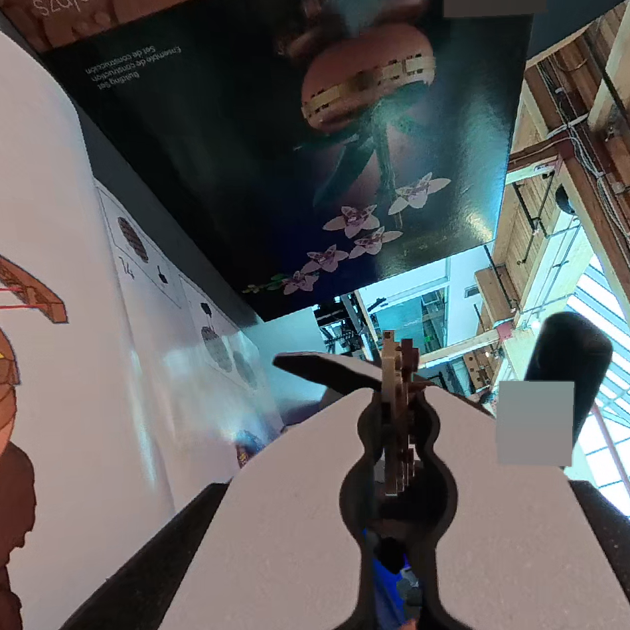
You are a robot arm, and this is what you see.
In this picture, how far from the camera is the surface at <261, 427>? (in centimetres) 29.9
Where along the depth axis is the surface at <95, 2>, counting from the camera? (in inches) 8.5
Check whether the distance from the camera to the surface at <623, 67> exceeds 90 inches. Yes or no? yes
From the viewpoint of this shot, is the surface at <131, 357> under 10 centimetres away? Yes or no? no
